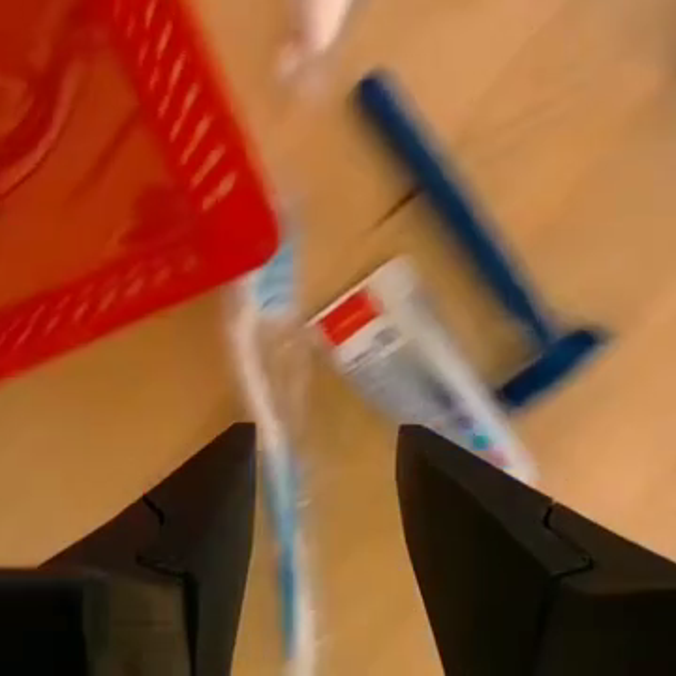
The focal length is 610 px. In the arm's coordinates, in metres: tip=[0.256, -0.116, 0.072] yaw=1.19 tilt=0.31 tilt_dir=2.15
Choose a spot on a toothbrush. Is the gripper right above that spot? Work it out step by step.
Toothbrush: at (267, 378)
Spot straight below the gripper: (253, 379)
Offset right in the picture ≈ 0.004 m
Offset up in the picture ≈ 0.001 m
Picture right, in the arm's axes = (cos(yaw), sin(yaw)) = (cos(1.19), sin(1.19)) = (0.372, 0.928)
Picture up, in the arm's axes = (-sin(yaw), cos(yaw)) = (-0.928, 0.372)
Move = offset right × picture right + offset up × picture up = 0.004 × (0.372, 0.928) + 0.001 × (-0.928, 0.372) = (0.001, 0.004) m
New position = tip + move = (0.256, -0.116) + (0.001, 0.004) = (0.257, -0.112) m
Length of the move = √(0.001² + 0.004²) = 0.004 m
Lined up (within 0.02 m)? 0.004 < 0.02, so yes
